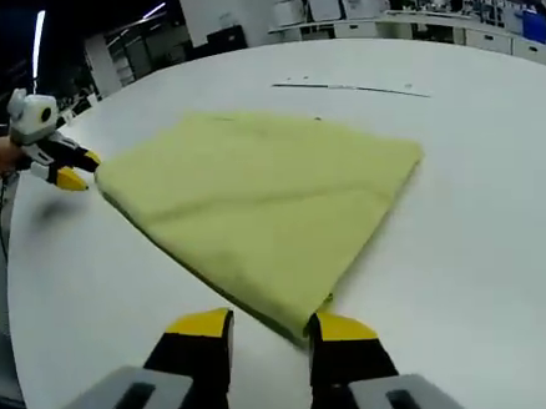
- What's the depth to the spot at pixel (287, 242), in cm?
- Around 16.2 cm.
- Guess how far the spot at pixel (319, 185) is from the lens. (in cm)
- Around 19.8 cm.
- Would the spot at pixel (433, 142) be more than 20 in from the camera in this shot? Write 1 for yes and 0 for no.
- 0
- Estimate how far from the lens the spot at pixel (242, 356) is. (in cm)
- 11.8 cm, roughly.
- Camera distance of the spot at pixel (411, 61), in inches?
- It's about 18.4 in away.
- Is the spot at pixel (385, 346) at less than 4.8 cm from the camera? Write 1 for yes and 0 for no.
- 0
